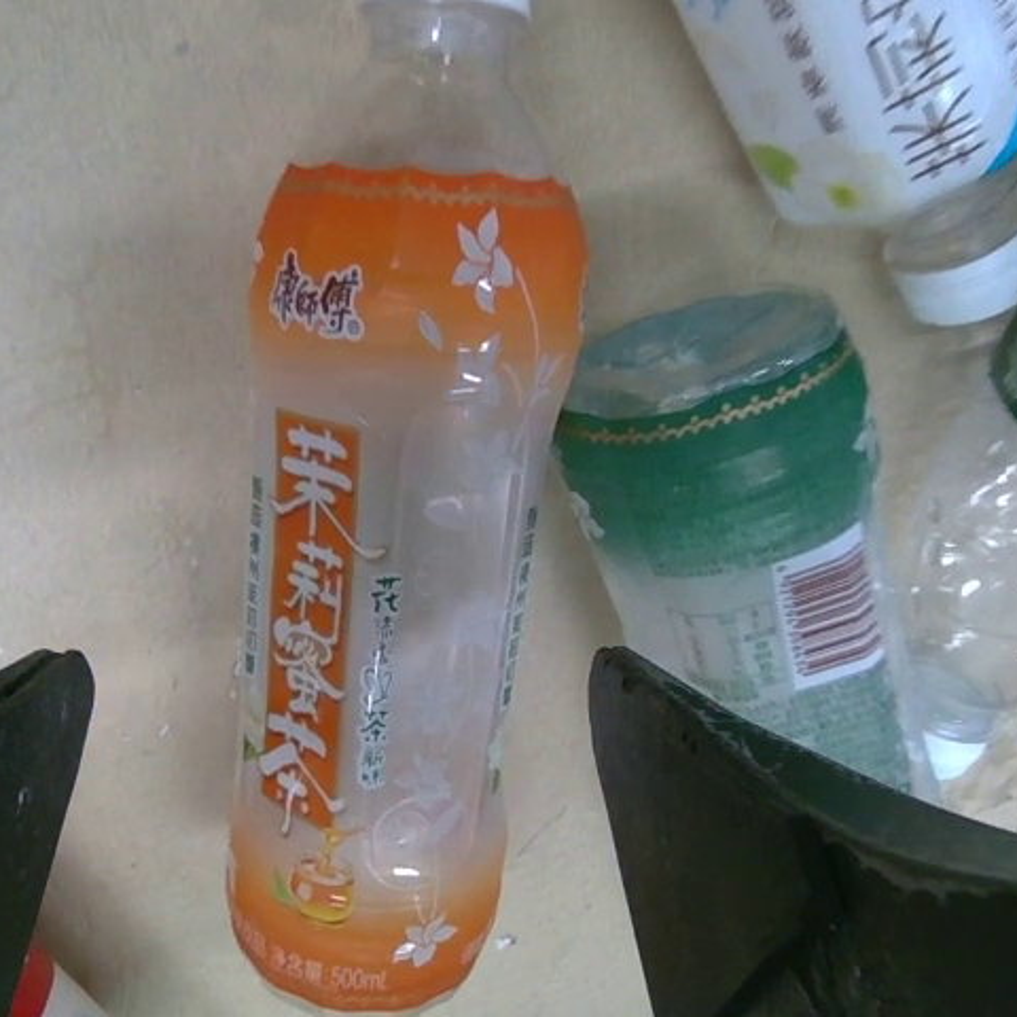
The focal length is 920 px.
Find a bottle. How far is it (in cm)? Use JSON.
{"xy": [422, 244], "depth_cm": 14.5}
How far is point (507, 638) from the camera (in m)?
0.18
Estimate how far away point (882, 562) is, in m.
0.19
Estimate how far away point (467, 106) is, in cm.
16.2
